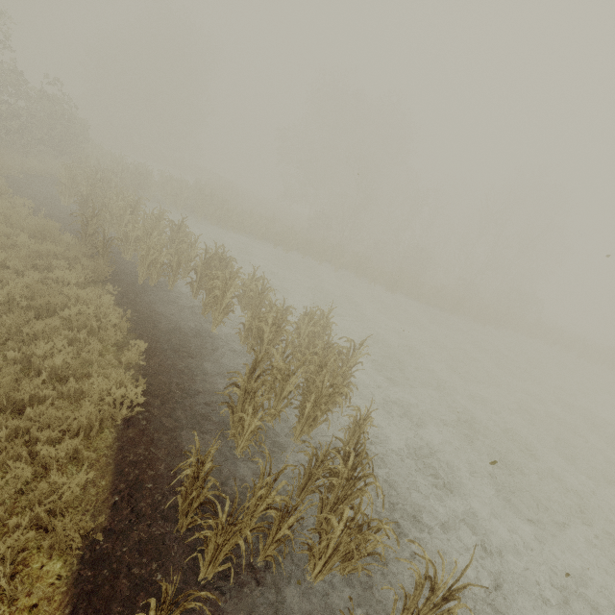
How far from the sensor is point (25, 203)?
37.6ft

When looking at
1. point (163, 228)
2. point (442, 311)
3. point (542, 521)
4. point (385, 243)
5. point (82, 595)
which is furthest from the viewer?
point (385, 243)

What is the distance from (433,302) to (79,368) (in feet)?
82.5

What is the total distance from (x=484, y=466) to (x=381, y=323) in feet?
29.7

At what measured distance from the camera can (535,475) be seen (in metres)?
9.52

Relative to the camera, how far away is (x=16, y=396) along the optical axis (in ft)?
15.8

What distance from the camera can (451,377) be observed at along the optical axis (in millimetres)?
13953

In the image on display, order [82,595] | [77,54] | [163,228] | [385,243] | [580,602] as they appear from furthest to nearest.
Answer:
[77,54] → [385,243] → [163,228] → [580,602] → [82,595]

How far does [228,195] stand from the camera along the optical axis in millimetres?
29359

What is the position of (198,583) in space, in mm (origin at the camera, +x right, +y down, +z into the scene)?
(-1397, 3539, 3939)

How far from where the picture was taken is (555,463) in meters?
10.7

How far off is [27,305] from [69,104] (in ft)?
73.1

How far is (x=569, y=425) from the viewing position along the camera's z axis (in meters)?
14.3

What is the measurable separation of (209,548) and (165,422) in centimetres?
275

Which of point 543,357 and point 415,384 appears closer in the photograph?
point 415,384

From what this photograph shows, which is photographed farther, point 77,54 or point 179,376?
point 77,54

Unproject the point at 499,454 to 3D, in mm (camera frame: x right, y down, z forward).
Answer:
(6079, 4646, 9750)

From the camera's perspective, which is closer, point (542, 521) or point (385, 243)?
point (542, 521)

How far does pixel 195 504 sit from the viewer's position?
4.17 m

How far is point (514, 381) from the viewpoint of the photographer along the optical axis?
659 inches

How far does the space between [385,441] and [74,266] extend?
31.7 ft
